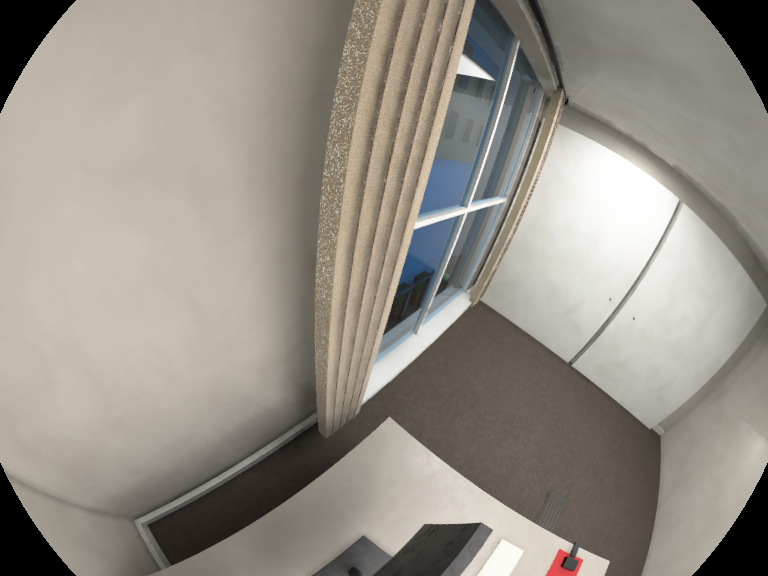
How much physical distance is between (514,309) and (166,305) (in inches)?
130.67

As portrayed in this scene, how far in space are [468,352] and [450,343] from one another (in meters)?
0.218

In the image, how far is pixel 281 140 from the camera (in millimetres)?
529

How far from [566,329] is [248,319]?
3.211m

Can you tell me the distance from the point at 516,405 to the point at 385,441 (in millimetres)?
1721

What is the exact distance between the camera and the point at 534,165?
166.8cm

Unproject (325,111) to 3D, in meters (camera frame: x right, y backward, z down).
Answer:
(-0.158, -0.561, -0.478)

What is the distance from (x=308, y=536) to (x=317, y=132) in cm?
138.5

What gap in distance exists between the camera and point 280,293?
83.8cm

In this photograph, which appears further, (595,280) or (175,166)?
(595,280)

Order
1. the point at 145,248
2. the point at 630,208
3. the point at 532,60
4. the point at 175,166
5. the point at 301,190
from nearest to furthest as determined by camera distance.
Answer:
the point at 175,166 → the point at 145,248 → the point at 301,190 → the point at 532,60 → the point at 630,208

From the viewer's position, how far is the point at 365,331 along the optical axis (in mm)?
873

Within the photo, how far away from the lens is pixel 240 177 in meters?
0.507

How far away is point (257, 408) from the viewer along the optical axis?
3.600ft

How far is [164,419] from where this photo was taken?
0.629 meters

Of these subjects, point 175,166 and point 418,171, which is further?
point 418,171

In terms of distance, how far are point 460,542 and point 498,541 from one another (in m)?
0.783

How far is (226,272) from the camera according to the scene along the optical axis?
62.2 centimetres

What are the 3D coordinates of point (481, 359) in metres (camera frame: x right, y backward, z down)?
(1.027, -2.472, 0.753)

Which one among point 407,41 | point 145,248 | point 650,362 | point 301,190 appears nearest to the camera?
point 407,41

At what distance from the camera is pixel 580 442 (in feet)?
5.693

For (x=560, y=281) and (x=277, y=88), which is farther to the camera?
(x=560, y=281)

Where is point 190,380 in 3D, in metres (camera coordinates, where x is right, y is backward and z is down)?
(-0.687, -0.678, 0.329)
